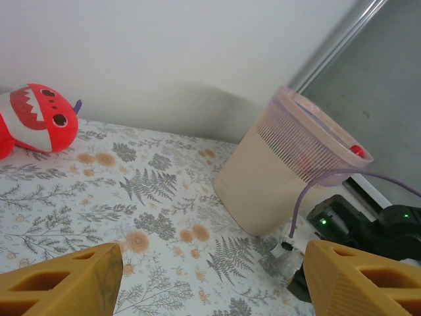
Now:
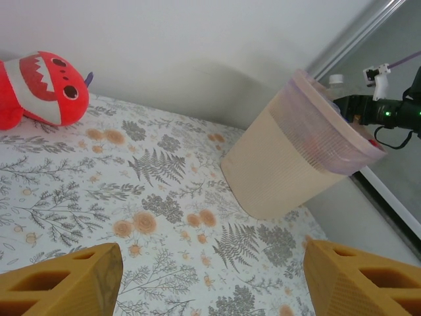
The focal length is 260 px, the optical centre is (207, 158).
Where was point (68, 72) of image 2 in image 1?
[56, 101]
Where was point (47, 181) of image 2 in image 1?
[40, 207]
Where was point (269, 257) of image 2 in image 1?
[264, 268]
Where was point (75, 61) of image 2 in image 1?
[65, 89]
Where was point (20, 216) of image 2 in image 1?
[13, 243]
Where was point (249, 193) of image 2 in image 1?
[241, 205]
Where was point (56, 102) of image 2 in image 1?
[46, 130]
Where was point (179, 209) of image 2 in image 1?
[171, 225]
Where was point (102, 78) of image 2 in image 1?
[92, 103]
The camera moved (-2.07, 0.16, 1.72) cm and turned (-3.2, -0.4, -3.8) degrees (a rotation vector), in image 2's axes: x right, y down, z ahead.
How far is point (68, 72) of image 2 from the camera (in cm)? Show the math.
Match in image 1: (56, 101)
Lens distortion: small
Without the rotation = (56, 101) rotated by (3.2, 0.4, 3.8) degrees = (61, 76)
Shift in x = 61 - 68 = -7 px, too small to triangulate
Depth by eye ~ 41.7 cm
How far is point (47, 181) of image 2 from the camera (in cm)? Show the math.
Match in image 1: (40, 207)
Lens distortion: small
Without the rotation = (40, 207) rotated by (3.2, 0.4, 3.8) degrees = (41, 181)
Shift in x = 41 - 47 = -6 px, too small to triangulate
Depth by eye ~ 37.7 cm
